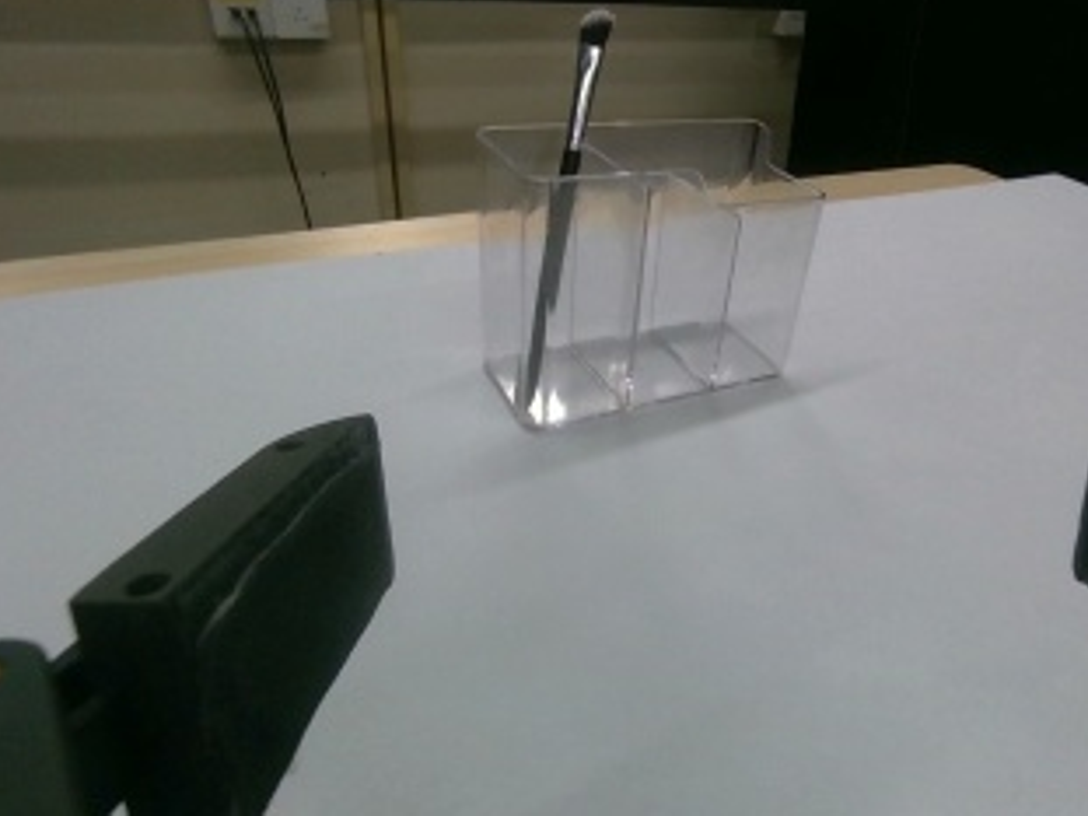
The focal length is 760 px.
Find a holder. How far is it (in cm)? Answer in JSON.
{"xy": [666, 239], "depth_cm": 27.3}
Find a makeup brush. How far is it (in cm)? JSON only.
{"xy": [599, 19], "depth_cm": 28.7}
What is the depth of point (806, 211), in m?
0.300
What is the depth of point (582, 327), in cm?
27.7
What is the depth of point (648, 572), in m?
0.241
